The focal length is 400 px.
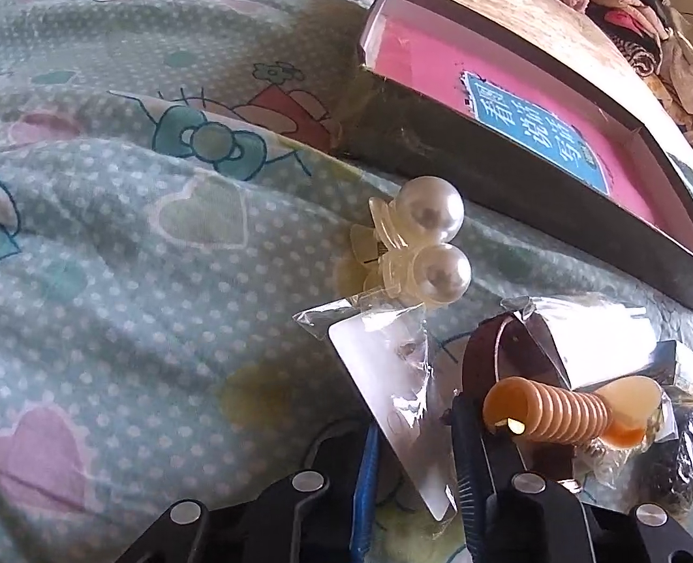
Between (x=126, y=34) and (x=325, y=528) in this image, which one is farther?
(x=126, y=34)

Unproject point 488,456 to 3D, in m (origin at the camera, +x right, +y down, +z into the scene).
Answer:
(0.031, 0.040, 0.081)

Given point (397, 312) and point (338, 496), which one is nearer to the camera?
point (338, 496)

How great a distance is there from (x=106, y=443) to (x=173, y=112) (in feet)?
0.363

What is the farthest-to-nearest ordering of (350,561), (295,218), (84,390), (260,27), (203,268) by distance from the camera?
(260,27) > (295,218) > (203,268) > (84,390) > (350,561)

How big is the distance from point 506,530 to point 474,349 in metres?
0.065

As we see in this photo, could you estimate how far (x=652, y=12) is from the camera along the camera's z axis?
1.004m

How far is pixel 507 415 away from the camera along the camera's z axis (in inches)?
3.62

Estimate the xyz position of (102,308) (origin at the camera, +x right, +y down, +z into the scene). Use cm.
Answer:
(-7.1, 0.6, 10.1)

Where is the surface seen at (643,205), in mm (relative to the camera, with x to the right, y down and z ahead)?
(247, -71, 269)

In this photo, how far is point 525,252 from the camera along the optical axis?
15.5cm

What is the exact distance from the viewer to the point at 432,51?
27.0cm

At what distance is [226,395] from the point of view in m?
0.103

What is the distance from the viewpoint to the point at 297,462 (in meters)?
0.102

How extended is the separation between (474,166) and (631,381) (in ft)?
0.355

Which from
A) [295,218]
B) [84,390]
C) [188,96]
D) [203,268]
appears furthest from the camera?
[188,96]

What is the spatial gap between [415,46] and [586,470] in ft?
0.966

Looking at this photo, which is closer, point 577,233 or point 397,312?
point 397,312

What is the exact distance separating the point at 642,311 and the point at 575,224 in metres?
0.056

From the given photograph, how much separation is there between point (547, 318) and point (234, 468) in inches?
4.53

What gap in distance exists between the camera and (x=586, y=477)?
4.99 inches

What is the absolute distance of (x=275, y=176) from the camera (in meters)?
0.139

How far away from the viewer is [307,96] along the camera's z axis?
187mm
